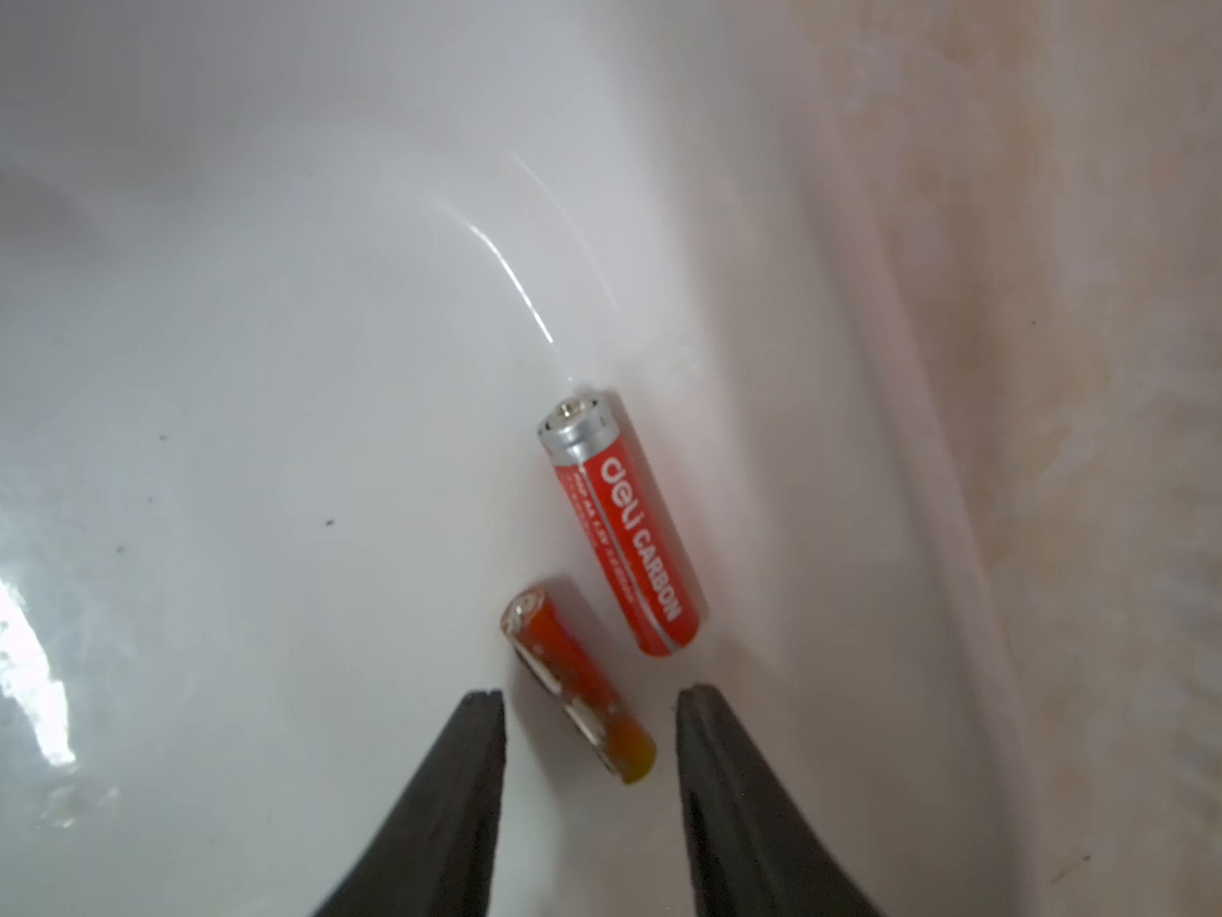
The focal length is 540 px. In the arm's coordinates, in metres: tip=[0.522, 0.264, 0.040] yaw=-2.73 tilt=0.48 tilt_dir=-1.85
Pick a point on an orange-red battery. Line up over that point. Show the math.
Orange-red battery: at (560, 659)
Where the gripper would land: (569, 698)
Offset right in the picture ≈ -0.002 m
Offset up in the picture ≈ 0.007 m
Picture right, in the arm's axes = (cos(yaw), sin(yaw)) = (cos(-2.73), sin(-2.73)) = (-0.916, -0.400)
Picture up, in the arm's axes = (-sin(yaw), cos(yaw)) = (0.400, -0.916)
Move = offset right × picture right + offset up × picture up = -0.002 × (-0.916, -0.400) + 0.007 × (0.400, -0.916) = (0.005, -0.006) m
New position = tip + move = (0.522, 0.264) + (0.005, -0.006) = (0.527, 0.258) m
Length of the move = √(0.005² + (-0.006)²) = 0.008 m
Already lined up (within 0.02 m)? 0.008 < 0.02, so yes
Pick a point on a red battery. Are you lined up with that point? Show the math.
Red battery: at (623, 533)
Where the gripper would land: (569, 698)
Offset right in the picture ≈ 0.009 m
Offset up in the picture ≈ 0.032 m
Picture right, in the arm's axes = (cos(yaw), sin(yaw)) = (cos(-2.73), sin(-2.73)) = (-0.916, -0.400)
Picture up, in the arm's axes = (-sin(yaw), cos(yaw)) = (0.400, -0.916)
Move = offset right × picture right + offset up × picture up = 0.009 × (-0.916, -0.400) + 0.032 × (0.400, -0.916) = (0.005, -0.033) m
New position = tip + move = (0.522, 0.264) + (0.005, -0.033) = (0.527, 0.231) m
Length of the move = √(0.005² + (-0.033)²) = 0.033 m
Lined up (within 0.02 m)? 0.033 ≥ 0.02, so no
